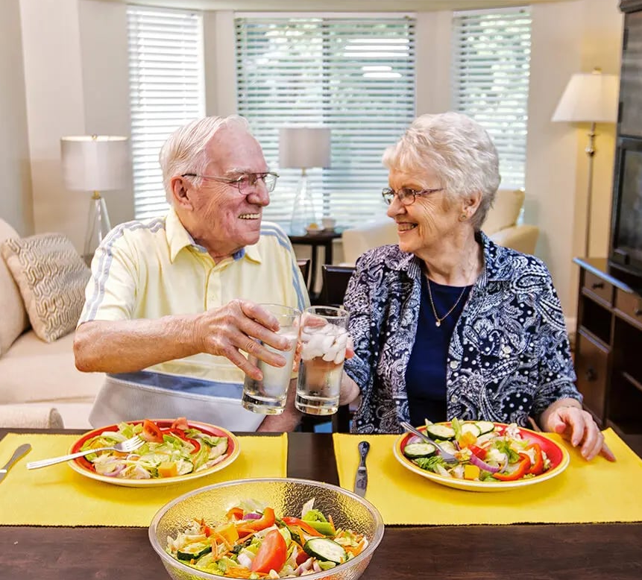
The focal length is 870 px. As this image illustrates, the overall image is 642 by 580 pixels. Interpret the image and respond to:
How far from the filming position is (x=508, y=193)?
552 cm

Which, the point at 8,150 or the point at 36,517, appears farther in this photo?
the point at 8,150

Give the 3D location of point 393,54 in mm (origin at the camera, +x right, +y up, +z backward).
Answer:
(523, 1706, -6310)

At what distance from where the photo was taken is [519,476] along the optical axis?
1.43 metres

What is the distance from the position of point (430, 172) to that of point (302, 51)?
4.60 m

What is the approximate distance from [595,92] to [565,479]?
3.94 m

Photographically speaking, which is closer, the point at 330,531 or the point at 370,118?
the point at 330,531

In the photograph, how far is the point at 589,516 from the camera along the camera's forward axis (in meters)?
1.34

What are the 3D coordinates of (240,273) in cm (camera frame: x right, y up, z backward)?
(-19, 4, -204)

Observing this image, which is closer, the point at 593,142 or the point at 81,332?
the point at 81,332

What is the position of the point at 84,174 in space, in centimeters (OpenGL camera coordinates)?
(-127, 62, -469)

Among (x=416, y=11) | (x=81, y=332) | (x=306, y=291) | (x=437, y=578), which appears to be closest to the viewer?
(x=437, y=578)

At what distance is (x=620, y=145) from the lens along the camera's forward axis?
3881 millimetres

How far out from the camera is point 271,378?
145 centimetres

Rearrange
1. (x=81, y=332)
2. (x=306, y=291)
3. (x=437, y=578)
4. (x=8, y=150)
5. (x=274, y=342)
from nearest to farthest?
(x=437, y=578) < (x=274, y=342) < (x=81, y=332) < (x=306, y=291) < (x=8, y=150)

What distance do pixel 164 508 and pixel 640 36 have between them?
325 centimetres

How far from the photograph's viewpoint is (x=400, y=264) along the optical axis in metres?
2.05

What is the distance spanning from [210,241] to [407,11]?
468cm

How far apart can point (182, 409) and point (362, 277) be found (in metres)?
0.52

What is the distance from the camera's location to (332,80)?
20.9 feet

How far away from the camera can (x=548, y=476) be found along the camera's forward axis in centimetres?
140

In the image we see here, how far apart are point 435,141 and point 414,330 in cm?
43

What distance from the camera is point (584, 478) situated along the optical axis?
4.87 ft
